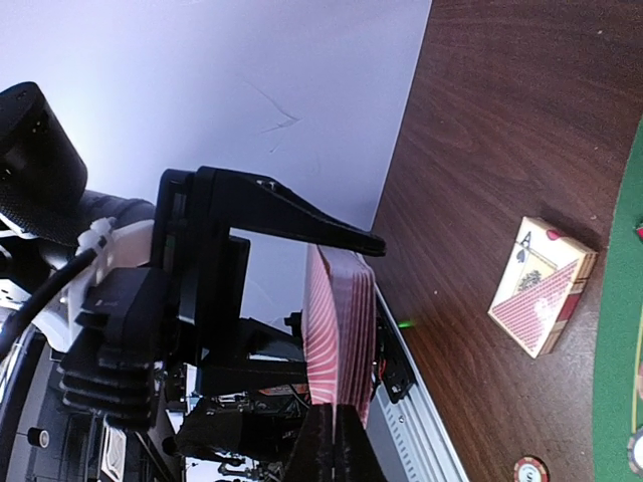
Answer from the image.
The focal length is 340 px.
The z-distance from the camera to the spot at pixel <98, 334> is 7cm.
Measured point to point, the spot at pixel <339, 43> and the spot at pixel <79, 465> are 450cm apart.
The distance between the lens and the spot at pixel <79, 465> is 253cm.
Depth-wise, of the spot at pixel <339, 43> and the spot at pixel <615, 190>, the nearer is the spot at pixel <615, 190>.
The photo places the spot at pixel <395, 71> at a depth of 46cm.
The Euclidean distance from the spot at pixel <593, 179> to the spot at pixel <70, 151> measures 32cm.
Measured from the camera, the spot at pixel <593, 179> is 19cm away.
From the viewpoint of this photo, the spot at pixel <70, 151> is 13cm away.
